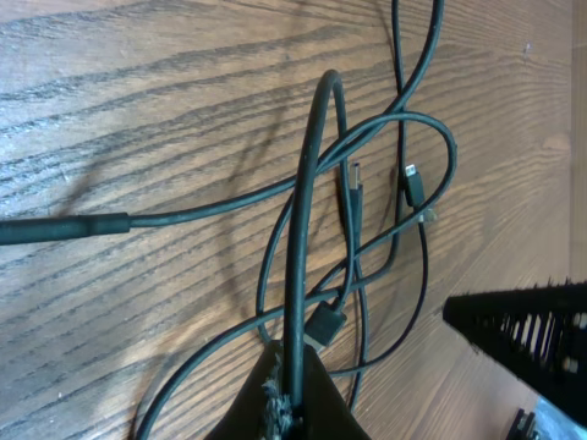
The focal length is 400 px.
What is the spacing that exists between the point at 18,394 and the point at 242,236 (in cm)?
9.4

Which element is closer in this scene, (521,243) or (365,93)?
(365,93)

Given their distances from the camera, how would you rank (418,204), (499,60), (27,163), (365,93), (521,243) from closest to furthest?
(27,163)
(365,93)
(418,204)
(499,60)
(521,243)

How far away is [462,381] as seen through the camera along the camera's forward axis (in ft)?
1.272

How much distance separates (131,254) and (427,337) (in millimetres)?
260

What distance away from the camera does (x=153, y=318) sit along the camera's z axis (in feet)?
0.477

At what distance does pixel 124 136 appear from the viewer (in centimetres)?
13.4

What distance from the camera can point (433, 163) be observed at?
315 millimetres

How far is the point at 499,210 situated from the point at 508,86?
14.3cm

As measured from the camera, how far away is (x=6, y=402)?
0.113 meters

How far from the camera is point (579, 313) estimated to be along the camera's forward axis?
18.2 cm

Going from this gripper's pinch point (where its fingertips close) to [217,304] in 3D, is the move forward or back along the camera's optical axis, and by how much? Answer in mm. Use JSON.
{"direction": "forward", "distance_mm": 71}

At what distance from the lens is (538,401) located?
2.140 feet

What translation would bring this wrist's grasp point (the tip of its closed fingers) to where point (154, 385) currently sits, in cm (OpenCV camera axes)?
(-5.1, 2.8, 5.1)

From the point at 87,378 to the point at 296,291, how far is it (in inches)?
3.49

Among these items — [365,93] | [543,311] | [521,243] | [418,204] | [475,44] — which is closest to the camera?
[543,311]

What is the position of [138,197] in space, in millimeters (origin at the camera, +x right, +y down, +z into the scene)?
(-54, -8, 139)

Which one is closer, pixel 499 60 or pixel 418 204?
pixel 418 204

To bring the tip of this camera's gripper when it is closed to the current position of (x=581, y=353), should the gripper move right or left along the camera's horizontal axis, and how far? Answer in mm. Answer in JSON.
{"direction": "right", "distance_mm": 131}

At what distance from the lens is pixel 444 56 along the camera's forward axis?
12.64 inches

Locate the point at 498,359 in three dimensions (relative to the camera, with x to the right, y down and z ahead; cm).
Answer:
(10.5, 7.2, 20.3)

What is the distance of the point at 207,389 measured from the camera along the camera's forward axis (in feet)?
0.540

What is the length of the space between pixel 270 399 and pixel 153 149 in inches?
4.15

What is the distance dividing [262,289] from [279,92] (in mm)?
92

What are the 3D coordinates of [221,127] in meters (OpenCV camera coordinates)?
(-0.029, -0.038, 0.163)

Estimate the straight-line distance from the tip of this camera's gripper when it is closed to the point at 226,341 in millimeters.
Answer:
77

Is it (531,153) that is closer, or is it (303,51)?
(303,51)
